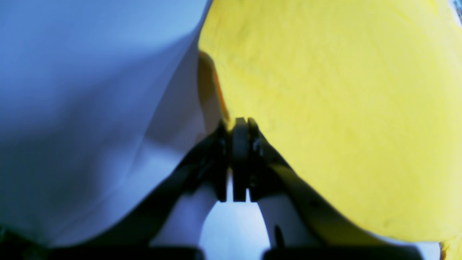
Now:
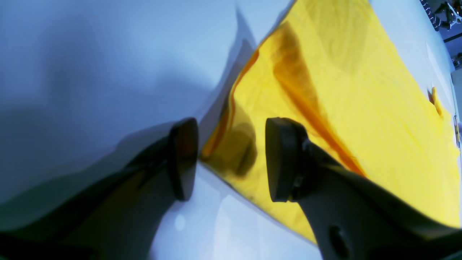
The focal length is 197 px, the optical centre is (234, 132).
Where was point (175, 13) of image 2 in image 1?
out of view
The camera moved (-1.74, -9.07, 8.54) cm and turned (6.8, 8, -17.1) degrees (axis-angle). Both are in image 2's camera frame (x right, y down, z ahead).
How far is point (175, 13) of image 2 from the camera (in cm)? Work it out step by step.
Same point in image 1: out of view, so can't triangulate
Estimated depth ≈ 13.8 cm
